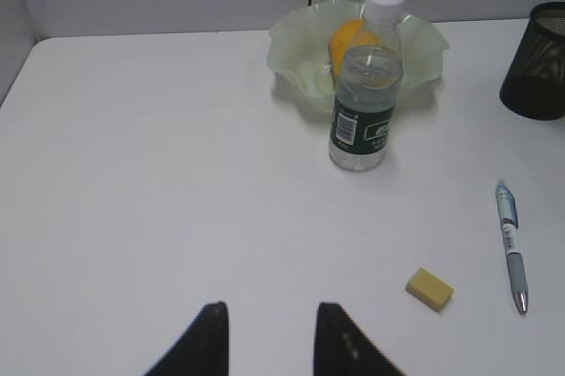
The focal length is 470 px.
If a pan meant to centre the eraser went the wrong way, which edge of the view would the eraser drift toward, left or right?
Right
Would turning the camera left swing it away from or toward the eraser?
Away from
